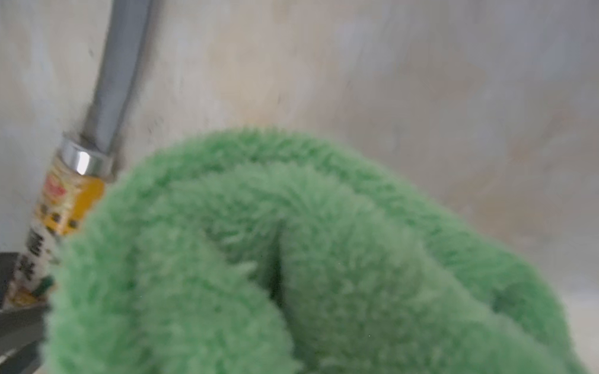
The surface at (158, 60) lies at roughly 14.5 cm from the camera.
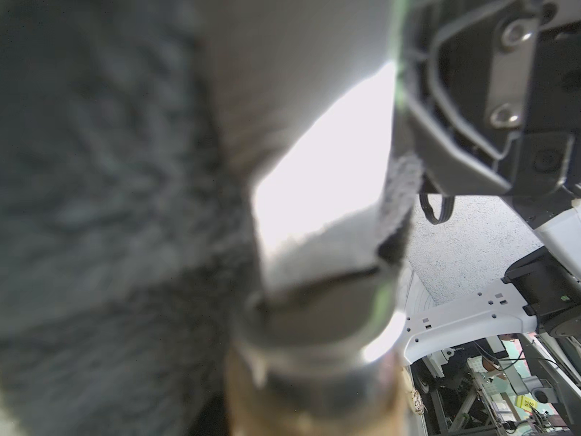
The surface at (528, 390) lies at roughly 58.7 cm from the camera.
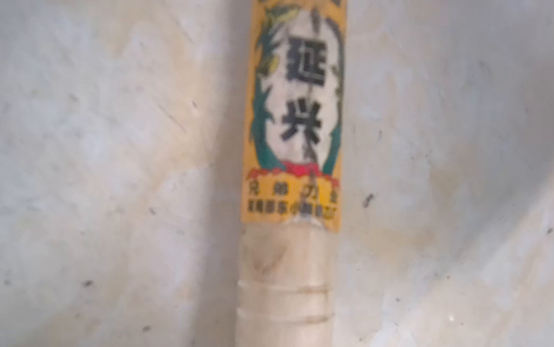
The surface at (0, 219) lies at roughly 6.8 cm from the camera.
